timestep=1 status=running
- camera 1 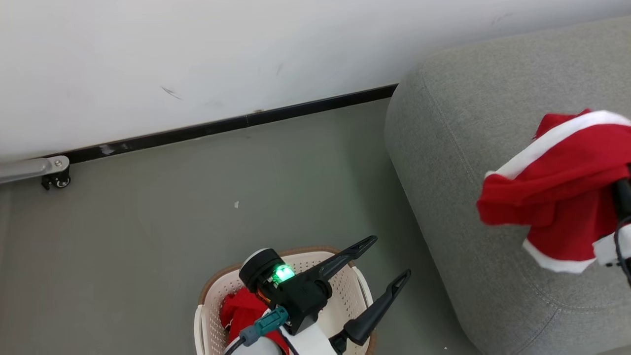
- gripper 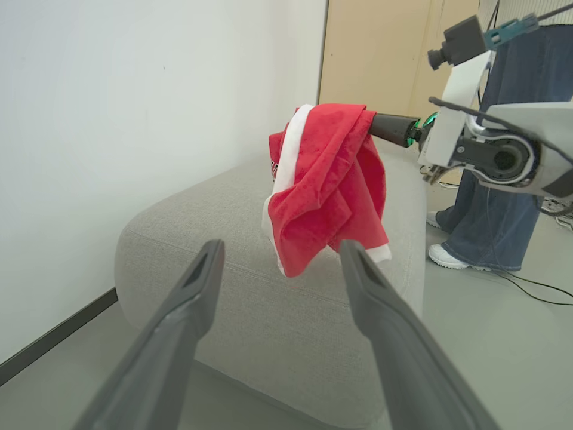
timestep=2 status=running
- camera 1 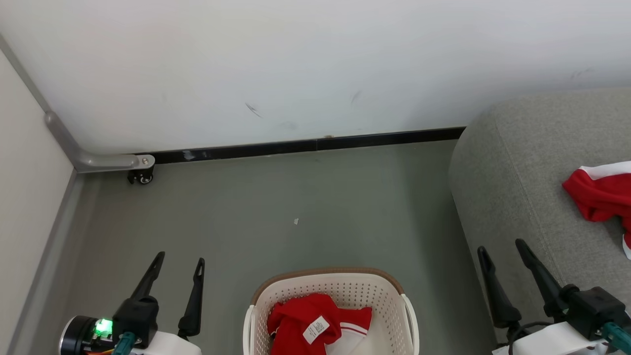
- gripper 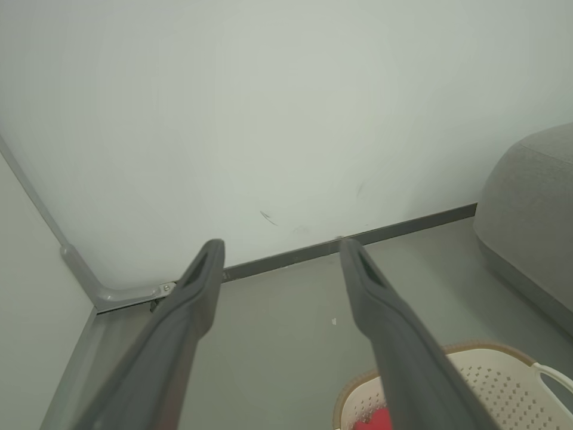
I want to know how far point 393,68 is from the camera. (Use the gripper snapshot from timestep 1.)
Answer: Around 1712 millimetres.
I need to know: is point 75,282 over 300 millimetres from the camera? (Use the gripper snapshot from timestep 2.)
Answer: Yes.
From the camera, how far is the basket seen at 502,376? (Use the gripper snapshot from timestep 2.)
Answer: Its depth is about 385 millimetres.
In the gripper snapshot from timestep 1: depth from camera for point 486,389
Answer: 591 millimetres from the camera.
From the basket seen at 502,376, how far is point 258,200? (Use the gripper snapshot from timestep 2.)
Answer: Just about 570 millimetres.
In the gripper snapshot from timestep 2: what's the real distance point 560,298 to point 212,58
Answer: That's roughly 763 millimetres.
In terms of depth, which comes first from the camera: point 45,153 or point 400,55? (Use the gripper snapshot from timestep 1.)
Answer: Should be point 45,153.
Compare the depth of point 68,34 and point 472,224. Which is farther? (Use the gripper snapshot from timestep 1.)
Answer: My answer is point 472,224.
